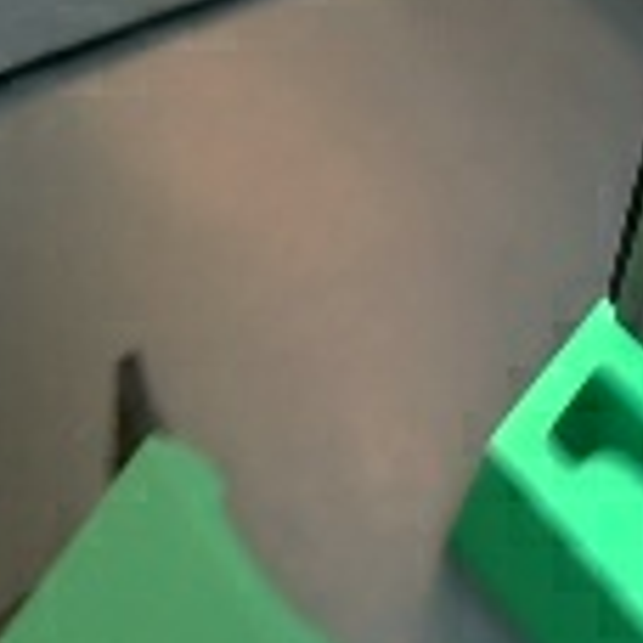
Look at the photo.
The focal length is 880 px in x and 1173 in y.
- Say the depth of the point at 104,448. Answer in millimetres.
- 322mm
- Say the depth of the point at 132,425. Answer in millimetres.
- 255mm
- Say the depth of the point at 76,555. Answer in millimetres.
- 217mm
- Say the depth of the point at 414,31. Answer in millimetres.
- 482mm
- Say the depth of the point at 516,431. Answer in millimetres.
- 297mm
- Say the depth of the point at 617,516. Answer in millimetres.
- 288mm
